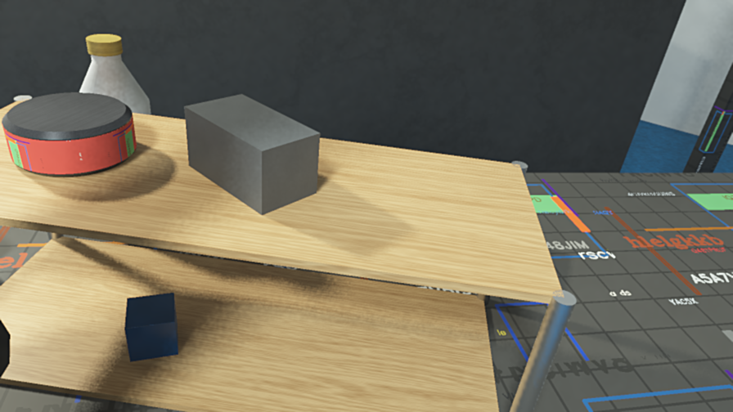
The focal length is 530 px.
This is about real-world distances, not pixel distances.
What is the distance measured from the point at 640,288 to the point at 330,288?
351 mm

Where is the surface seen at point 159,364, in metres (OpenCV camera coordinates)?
(-0.168, 0.130, 0.436)

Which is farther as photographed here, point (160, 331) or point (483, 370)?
point (483, 370)

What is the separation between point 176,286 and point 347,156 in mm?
217

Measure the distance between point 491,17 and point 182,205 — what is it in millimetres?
826

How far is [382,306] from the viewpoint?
1.720 ft

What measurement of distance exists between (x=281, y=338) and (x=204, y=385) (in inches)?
3.08

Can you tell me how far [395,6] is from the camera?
970mm

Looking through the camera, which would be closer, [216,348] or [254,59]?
[216,348]

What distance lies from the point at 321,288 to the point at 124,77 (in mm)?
282

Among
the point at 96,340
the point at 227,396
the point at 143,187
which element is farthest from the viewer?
the point at 96,340

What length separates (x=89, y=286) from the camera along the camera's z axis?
1.661 ft

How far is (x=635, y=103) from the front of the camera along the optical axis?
1.176 m

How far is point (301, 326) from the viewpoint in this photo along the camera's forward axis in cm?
48.9

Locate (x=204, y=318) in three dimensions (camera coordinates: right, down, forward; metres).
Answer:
(-0.147, 0.102, 0.486)

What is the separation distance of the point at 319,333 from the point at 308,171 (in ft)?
0.577

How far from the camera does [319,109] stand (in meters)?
1.047

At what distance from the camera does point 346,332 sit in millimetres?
489

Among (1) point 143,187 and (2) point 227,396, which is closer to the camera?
(1) point 143,187

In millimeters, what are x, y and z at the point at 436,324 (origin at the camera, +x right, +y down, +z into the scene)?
(67, 113, 510)

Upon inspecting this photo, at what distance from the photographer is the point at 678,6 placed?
3.526 ft

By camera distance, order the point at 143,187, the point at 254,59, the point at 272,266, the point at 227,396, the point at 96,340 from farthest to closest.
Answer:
1. the point at 254,59
2. the point at 272,266
3. the point at 96,340
4. the point at 227,396
5. the point at 143,187

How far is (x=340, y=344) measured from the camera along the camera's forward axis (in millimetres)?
475
